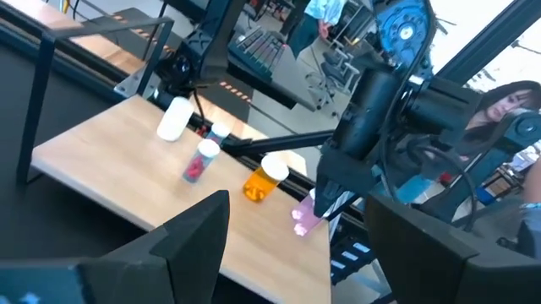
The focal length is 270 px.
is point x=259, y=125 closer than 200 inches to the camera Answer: Yep.
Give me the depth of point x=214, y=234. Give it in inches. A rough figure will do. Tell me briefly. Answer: The estimated depth of point x=214, y=234 from the camera is 3 inches.
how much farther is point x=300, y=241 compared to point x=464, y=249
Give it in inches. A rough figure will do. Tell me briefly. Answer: How much farther point x=300, y=241 is than point x=464, y=249 from the camera: 14 inches.
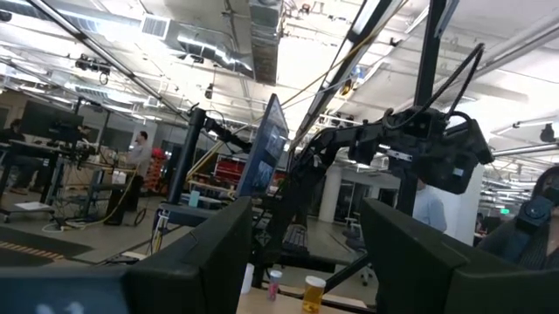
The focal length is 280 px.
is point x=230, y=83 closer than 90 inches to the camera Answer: Nope.
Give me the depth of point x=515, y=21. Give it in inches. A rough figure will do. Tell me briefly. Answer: The estimated depth of point x=515, y=21 from the camera is 84 inches.
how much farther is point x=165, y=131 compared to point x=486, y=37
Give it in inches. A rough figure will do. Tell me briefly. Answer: How much farther point x=165, y=131 is than point x=486, y=37 from the camera: 83 inches.
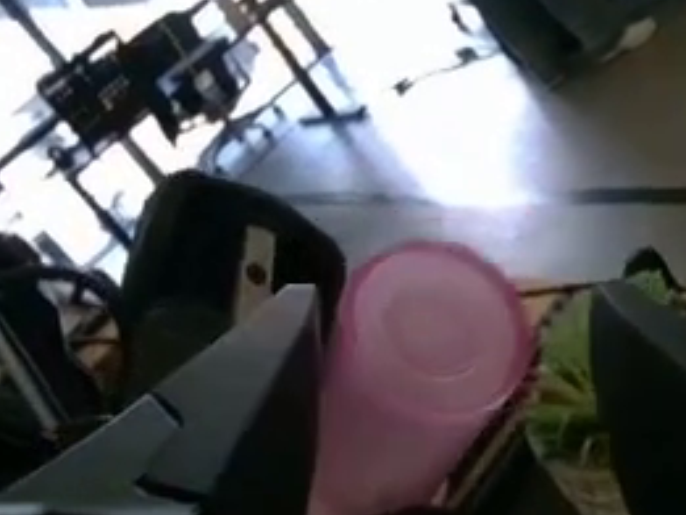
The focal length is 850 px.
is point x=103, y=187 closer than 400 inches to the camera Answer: Yep.
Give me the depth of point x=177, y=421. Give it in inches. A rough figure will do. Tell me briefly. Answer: The estimated depth of point x=177, y=421 from the camera is 3 inches.
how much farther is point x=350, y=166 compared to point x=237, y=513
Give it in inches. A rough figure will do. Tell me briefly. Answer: How much farther point x=350, y=166 is than point x=237, y=513 from the camera: 159 inches.
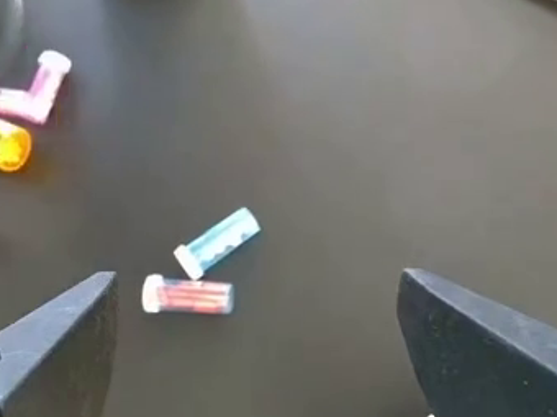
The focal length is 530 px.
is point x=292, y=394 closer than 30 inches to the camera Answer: Yep.
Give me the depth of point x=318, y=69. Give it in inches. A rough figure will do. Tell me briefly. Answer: The estimated depth of point x=318, y=69 from the camera is 18 inches.
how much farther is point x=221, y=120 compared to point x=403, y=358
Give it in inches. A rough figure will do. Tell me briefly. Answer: How much farther point x=221, y=120 is than point x=403, y=358 from the camera: 3 inches.
